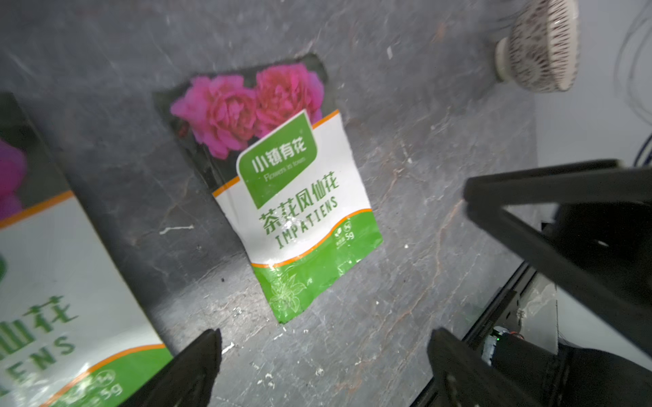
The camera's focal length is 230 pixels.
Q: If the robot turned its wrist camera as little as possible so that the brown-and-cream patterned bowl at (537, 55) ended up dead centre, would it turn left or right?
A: right
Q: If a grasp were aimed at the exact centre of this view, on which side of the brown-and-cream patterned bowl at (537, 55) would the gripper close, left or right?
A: left
